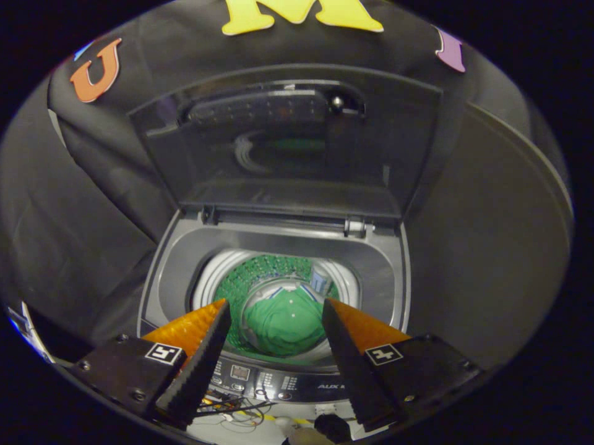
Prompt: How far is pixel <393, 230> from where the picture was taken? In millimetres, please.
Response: 279

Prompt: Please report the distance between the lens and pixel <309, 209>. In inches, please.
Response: 11.2

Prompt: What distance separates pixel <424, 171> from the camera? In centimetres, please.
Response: 19.8

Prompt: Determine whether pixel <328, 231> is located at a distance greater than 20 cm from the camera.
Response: yes

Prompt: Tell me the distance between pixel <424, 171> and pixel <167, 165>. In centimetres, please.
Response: 33.3

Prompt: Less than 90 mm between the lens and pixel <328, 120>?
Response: no

